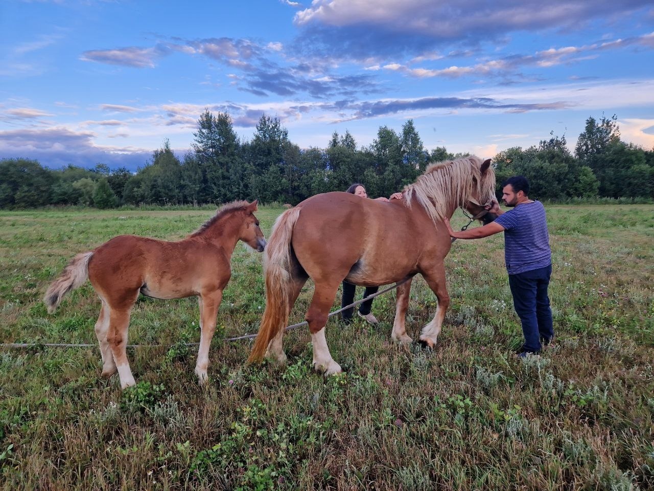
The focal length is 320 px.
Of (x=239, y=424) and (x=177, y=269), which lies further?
(x=177, y=269)

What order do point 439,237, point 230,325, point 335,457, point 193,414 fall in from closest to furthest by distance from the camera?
point 335,457 < point 193,414 < point 439,237 < point 230,325

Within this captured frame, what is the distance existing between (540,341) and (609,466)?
7.90 ft

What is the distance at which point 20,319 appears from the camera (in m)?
5.23

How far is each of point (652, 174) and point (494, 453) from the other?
204 ft

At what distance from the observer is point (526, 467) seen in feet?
7.82

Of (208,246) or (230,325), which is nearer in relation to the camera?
(208,246)

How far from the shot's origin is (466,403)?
9.84 ft

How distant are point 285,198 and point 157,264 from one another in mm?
46415

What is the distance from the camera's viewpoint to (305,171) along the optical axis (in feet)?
166

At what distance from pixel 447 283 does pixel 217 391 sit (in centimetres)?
570

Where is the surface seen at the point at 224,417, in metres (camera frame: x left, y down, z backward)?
(0.96, 1.60, -3.01)

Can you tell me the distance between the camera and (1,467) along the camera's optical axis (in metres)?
2.48

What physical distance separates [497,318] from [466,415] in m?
2.68

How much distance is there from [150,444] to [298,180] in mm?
49650

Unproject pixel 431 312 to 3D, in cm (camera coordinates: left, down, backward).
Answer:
(-186, 119, -573)

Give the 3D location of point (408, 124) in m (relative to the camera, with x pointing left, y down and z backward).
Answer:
(-12.05, -17.87, -47.88)

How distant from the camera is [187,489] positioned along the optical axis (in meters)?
2.35

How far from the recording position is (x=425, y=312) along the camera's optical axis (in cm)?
573

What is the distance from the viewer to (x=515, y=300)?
432cm

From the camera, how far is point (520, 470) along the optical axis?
2.29m

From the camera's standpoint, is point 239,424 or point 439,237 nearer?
point 239,424

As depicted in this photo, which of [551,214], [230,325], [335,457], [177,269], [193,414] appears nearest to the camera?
[335,457]
